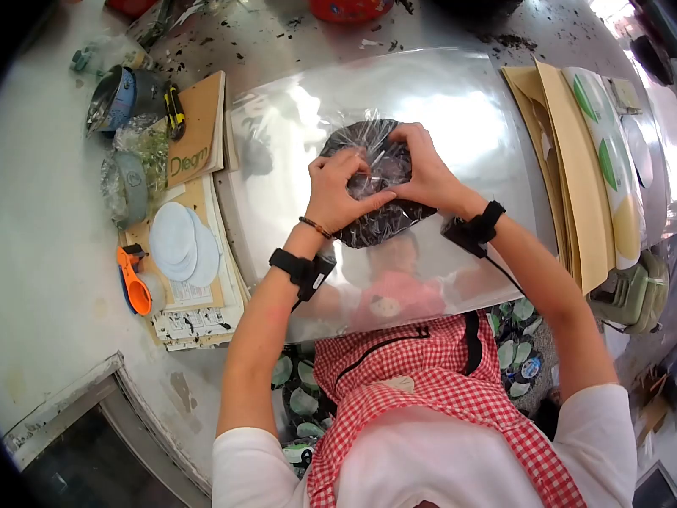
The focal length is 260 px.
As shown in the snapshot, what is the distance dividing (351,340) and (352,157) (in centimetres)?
34.4

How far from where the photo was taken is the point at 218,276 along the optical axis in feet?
1.43

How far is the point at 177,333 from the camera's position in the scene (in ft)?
1.61

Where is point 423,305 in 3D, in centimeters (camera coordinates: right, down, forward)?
(17.0, 10.3, 49.6)

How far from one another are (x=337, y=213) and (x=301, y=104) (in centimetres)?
20.7

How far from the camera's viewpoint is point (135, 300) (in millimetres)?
448

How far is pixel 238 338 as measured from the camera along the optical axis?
285mm

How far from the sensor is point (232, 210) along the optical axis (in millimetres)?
428

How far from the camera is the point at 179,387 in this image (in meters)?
0.52

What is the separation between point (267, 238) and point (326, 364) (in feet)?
0.92

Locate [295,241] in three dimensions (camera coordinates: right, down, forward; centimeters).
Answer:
(-5.5, -1.7, 33.5)

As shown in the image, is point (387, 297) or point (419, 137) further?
point (387, 297)

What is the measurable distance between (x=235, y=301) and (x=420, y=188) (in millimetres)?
360

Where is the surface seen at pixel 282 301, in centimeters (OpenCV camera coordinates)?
(-6.9, 5.8, 31.1)

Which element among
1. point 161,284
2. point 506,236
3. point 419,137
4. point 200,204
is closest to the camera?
point 506,236

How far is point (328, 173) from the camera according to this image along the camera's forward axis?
332 millimetres

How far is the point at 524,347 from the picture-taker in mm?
963

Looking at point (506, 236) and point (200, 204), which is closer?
point (506, 236)

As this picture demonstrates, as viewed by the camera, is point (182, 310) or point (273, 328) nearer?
point (273, 328)

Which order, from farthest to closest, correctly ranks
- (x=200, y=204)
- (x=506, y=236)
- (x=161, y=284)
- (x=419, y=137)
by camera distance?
1. (x=161, y=284)
2. (x=200, y=204)
3. (x=419, y=137)
4. (x=506, y=236)

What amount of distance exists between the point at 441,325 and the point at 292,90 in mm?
486

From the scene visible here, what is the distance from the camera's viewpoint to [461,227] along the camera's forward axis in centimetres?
32.7

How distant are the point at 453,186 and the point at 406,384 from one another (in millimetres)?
255
